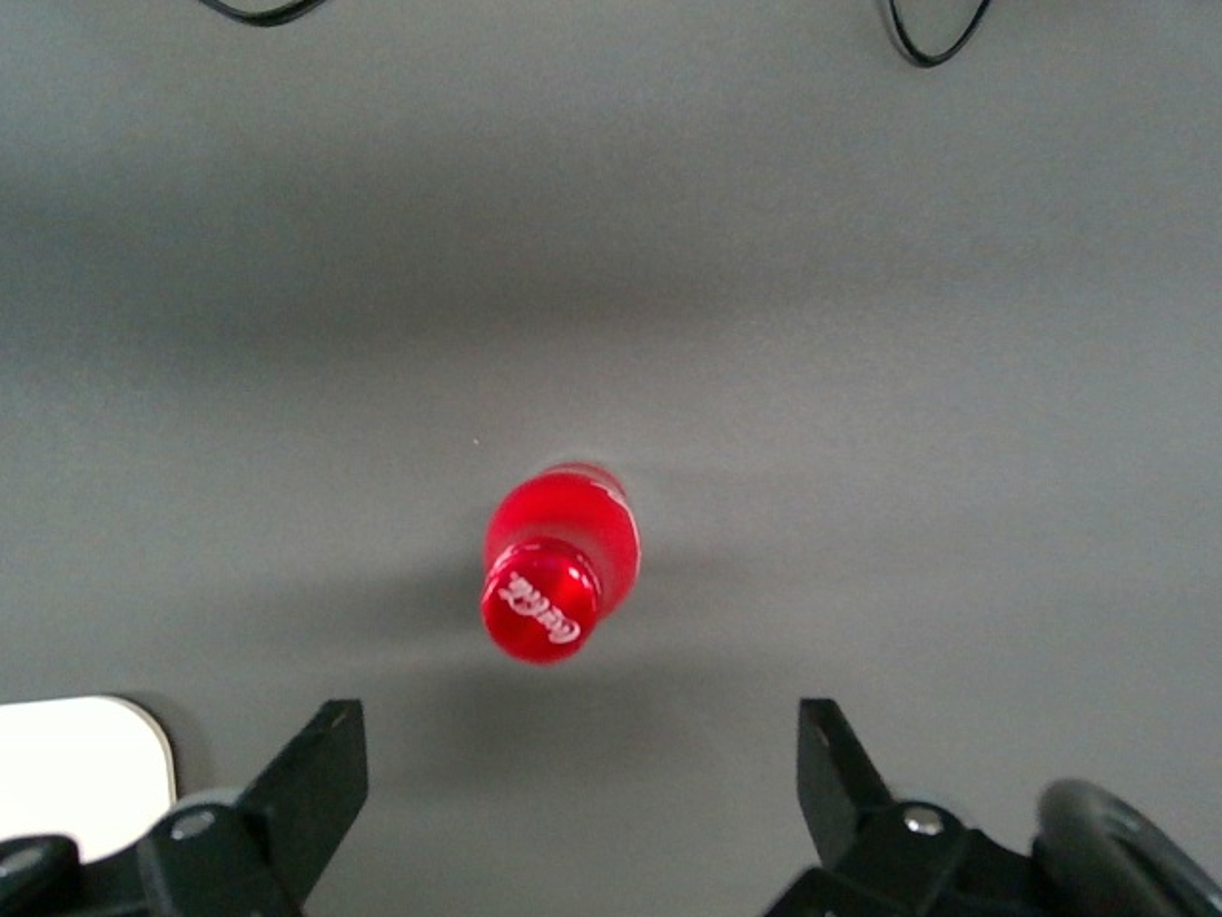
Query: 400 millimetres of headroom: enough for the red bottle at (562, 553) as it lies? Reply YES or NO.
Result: YES
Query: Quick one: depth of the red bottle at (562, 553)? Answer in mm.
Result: 170 millimetres, roughly.
